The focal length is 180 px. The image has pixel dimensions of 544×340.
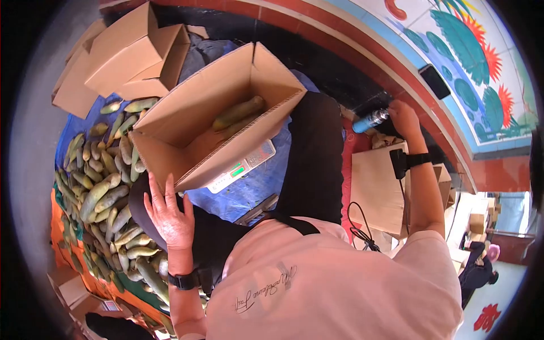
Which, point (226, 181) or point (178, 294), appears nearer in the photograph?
point (178, 294)

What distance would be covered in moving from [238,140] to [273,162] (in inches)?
17.95

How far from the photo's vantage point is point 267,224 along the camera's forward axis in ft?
1.278

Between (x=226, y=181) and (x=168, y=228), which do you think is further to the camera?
(x=226, y=181)

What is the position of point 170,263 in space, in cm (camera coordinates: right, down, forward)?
(-21.5, 19.1, 26.9)

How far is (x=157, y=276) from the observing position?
1.689ft

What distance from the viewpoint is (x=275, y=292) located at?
0.663 feet

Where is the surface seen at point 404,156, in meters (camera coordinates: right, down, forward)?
(0.289, -0.029, 0.318)

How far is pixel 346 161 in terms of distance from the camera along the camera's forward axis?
84.7 cm

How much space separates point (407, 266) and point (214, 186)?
0.686 m

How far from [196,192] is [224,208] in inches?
5.66

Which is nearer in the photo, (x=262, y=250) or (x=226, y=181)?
(x=262, y=250)

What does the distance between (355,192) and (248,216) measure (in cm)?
51.8

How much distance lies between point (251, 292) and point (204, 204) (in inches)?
21.76

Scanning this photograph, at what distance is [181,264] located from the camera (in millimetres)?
269

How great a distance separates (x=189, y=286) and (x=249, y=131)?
0.349m

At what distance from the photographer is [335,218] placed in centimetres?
43.9

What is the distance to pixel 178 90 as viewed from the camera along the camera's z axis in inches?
12.30

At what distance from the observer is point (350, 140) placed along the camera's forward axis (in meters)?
0.850

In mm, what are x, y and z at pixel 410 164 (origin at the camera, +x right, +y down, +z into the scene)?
(299, -11, 305)

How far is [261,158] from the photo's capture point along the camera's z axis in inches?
28.81
